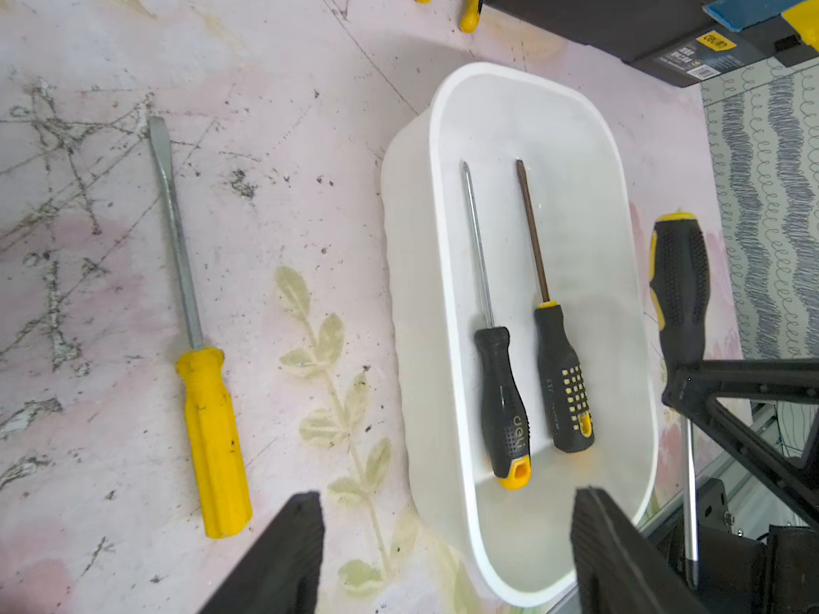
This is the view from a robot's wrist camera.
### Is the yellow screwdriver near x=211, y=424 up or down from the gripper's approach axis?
Down.

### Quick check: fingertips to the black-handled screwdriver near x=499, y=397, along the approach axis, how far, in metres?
0.15 metres.

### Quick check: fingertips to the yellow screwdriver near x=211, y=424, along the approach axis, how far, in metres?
0.07 metres.

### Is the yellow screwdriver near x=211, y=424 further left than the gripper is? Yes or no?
Yes.

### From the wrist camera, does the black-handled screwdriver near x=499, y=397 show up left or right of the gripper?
Right.

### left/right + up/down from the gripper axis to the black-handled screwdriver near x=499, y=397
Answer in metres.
Right by 0.03 metres; down by 0.11 metres.

